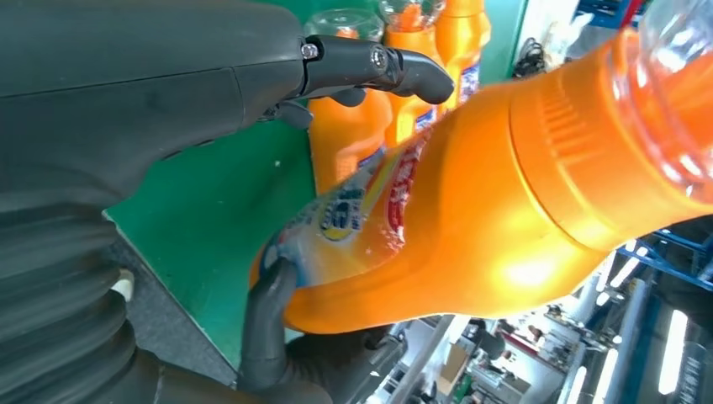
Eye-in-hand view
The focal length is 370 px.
(1) Camera distance of the point at (366, 32)?
1) 504 mm
2) 283 mm
3) 89 mm
4) 159 mm
Solution: 2
(2) Which is nearer in depth, the point at (325, 30) or the point at (541, 66)?
1) the point at (541, 66)
2) the point at (325, 30)
Solution: 2
(3) In three-dimensional space, how far apart are the point at (541, 66) and the point at (366, 32)?
1) 744 mm
2) 1239 mm
Solution: 1
